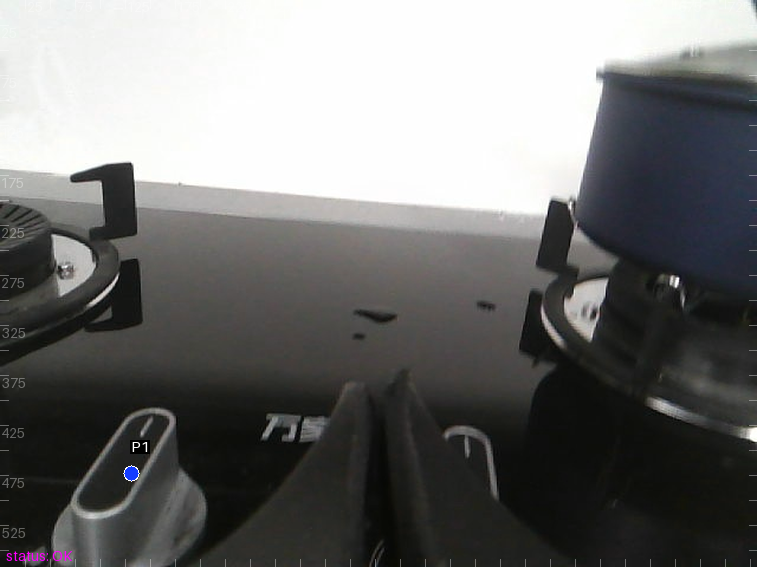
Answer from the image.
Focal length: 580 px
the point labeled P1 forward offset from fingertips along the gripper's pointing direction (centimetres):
3.4
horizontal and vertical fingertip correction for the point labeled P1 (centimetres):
left 6.7; down 3.9
